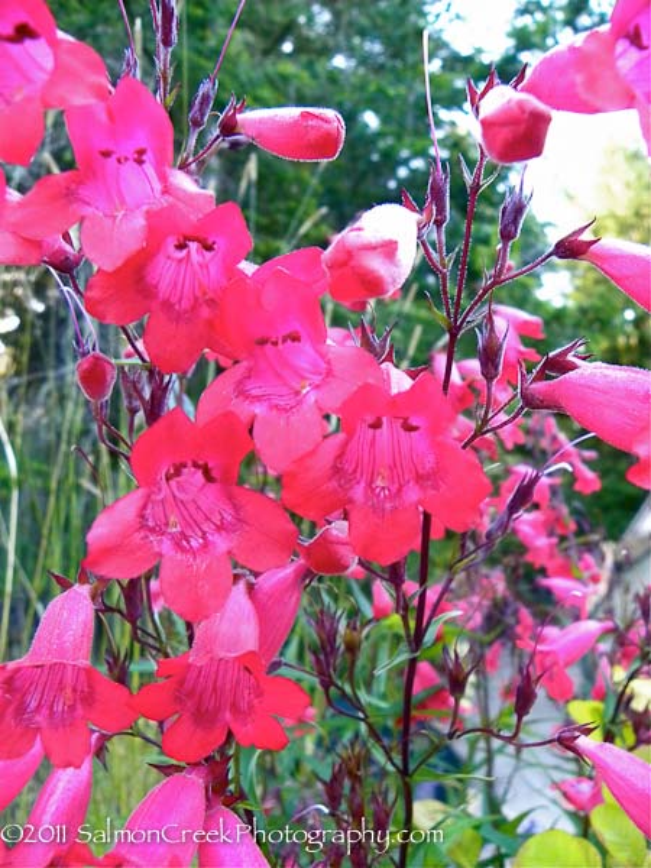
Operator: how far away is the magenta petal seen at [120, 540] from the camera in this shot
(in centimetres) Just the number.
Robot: 17.7
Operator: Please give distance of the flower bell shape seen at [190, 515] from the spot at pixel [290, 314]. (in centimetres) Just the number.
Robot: 3.3
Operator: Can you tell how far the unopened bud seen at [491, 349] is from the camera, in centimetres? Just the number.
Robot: 20.1
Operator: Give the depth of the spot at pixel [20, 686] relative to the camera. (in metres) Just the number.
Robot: 0.189
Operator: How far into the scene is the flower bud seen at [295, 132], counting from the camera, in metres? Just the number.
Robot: 0.193
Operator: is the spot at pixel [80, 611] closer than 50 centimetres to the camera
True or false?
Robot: true
